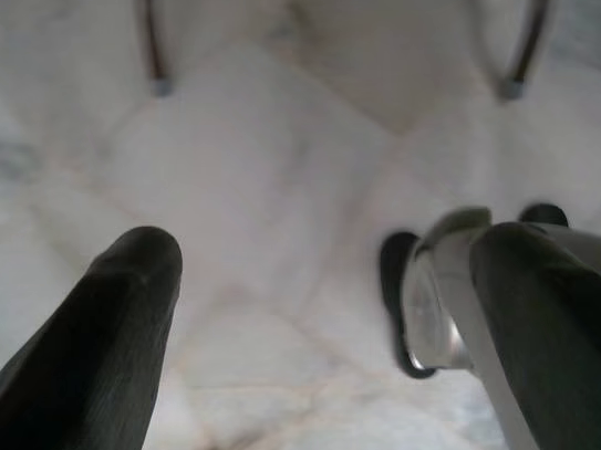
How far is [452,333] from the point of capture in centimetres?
26.5

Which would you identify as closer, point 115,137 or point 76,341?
point 76,341

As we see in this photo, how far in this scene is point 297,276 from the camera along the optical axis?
59.2 cm

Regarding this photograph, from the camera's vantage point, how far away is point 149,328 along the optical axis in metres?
0.077

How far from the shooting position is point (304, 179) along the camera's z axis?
58.7 centimetres

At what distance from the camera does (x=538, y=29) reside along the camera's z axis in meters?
0.500

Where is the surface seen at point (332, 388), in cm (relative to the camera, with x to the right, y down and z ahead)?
(4.2, 21.8, 59.5)

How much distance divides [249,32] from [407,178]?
0.925ft

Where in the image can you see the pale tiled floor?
[271, 160]

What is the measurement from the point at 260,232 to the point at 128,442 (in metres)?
0.523

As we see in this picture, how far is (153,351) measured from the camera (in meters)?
0.079

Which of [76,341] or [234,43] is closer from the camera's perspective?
[76,341]

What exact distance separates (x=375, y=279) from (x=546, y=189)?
249 millimetres

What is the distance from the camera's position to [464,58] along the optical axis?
0.575m

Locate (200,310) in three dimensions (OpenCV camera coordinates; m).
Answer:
(-0.134, 0.114, 0.599)

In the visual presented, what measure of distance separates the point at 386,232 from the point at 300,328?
171 millimetres

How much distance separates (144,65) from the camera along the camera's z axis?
1.918 feet
